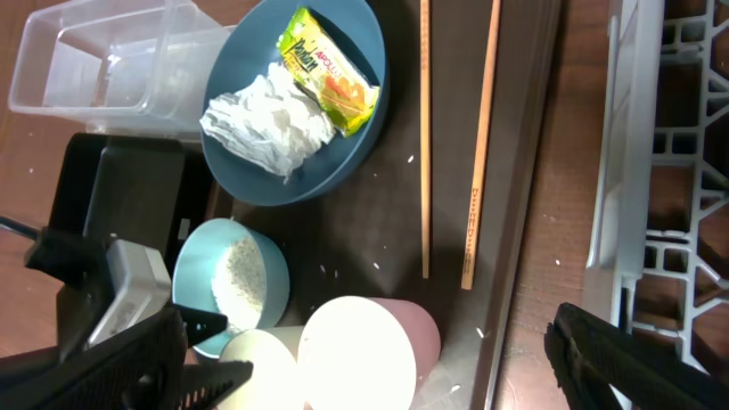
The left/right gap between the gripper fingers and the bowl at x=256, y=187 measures 9.9 cm left.
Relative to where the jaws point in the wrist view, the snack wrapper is 3.5 cm up.
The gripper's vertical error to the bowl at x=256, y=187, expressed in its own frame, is 5.8 cm down.
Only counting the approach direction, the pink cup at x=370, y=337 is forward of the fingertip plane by 8.8 cm.
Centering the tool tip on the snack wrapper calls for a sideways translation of 2.9 cm left.
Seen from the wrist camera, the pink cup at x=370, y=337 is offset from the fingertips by 0.5 cm right.
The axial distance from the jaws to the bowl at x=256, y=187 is 24.7 cm.
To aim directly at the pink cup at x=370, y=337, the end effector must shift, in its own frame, down.
